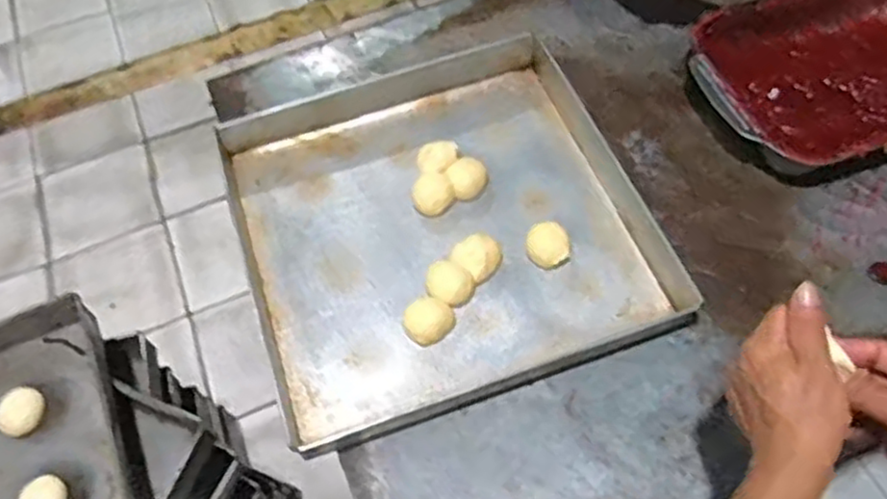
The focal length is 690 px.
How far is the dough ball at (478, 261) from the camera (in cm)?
82.8
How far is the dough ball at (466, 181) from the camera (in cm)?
88.8
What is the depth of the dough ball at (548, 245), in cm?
82.9
